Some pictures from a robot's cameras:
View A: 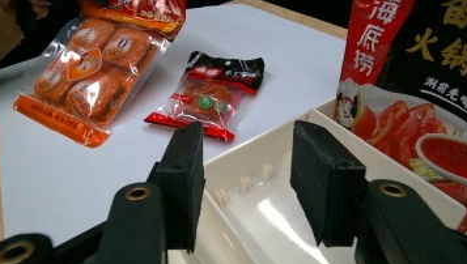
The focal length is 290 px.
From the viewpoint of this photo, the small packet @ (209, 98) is 33.6 cm away.
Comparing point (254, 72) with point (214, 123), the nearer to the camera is point (214, 123).
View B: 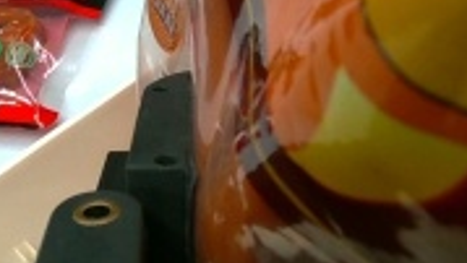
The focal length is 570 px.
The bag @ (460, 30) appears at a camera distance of 4.3 cm.
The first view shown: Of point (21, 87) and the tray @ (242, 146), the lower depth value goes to the tray @ (242, 146).
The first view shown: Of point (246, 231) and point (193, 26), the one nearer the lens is point (246, 231).
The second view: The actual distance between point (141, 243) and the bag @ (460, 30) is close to 4.7 cm.
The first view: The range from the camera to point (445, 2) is 16.2 cm.
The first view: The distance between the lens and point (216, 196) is 24.0 cm.
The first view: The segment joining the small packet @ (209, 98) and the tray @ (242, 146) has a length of 12.2 cm.
